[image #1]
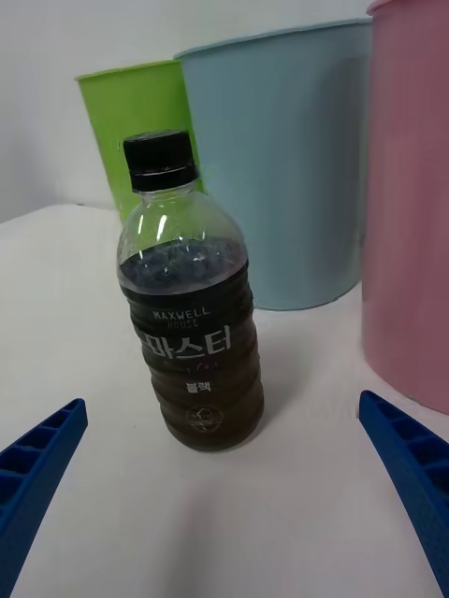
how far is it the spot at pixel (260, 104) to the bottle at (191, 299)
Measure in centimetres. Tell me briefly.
~17.4 cm
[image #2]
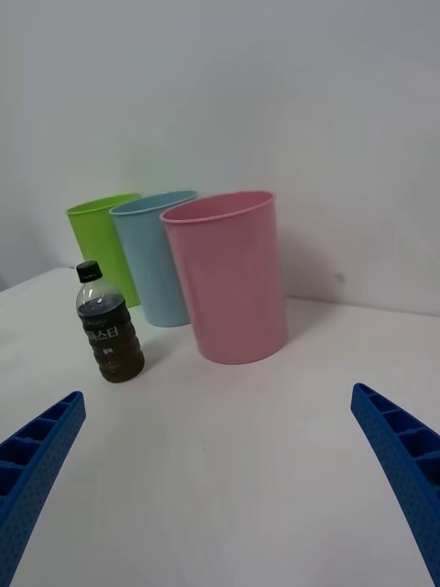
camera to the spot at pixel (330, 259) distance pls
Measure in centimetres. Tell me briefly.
The depth is 62.3 cm.
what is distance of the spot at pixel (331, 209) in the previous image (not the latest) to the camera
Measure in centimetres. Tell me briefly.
About 30.6 cm.
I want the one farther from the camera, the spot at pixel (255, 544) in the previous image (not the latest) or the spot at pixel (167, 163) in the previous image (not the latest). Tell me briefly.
The spot at pixel (255, 544) in the previous image (not the latest) is the farther one.
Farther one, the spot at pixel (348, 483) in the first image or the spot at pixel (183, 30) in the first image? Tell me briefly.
The spot at pixel (183, 30) in the first image, by depth.
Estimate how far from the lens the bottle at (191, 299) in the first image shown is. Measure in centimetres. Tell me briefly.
16.9 cm, roughly.
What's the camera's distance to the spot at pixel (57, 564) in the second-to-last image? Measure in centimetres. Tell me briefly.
18.8 cm.
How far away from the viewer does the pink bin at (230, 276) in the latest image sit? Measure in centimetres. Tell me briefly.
I'd estimate 47.7 cm.
